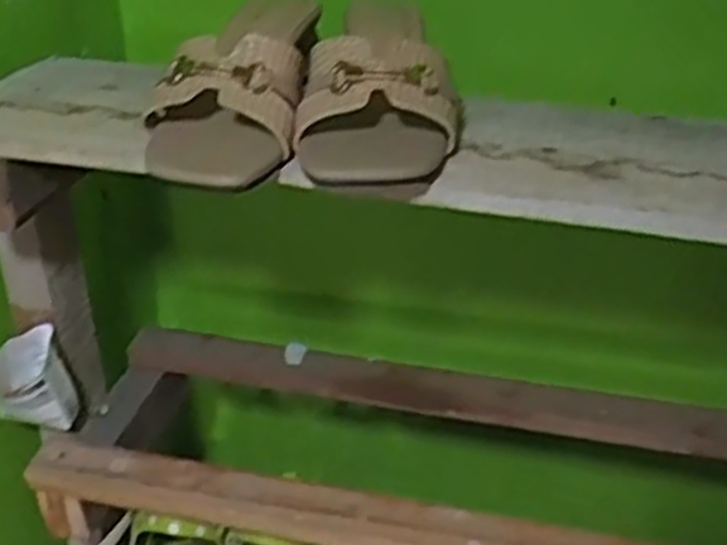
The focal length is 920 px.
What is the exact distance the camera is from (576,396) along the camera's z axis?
0.739 m

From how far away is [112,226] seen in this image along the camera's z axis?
0.896 meters

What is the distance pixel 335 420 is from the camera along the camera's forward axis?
1043mm

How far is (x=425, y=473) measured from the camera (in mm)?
1054

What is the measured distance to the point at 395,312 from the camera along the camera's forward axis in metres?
0.946

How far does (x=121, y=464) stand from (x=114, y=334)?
287mm

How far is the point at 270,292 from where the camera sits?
3.221ft

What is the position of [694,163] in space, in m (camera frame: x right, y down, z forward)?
(0.186, -0.061, 0.512)

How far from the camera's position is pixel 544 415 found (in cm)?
75.4

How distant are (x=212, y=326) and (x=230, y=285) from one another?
0.069 metres

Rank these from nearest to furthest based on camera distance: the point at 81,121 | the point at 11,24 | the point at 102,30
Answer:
the point at 81,121
the point at 11,24
the point at 102,30

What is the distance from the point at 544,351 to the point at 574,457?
0.128 meters

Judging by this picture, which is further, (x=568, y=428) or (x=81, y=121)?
(x=568, y=428)

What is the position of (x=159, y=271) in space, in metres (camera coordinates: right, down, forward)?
(-0.215, -0.001, 0.982)

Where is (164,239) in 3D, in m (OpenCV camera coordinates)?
(-0.205, -0.035, 0.956)

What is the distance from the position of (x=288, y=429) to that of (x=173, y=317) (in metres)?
0.185

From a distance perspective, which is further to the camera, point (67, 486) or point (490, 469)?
point (490, 469)

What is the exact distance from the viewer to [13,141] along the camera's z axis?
56.1cm

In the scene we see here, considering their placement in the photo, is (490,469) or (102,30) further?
(490,469)

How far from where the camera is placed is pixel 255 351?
821 millimetres

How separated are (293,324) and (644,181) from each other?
1.878 feet

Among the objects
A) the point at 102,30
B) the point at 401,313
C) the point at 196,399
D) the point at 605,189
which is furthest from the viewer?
the point at 196,399

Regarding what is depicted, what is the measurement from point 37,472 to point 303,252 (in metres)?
0.323
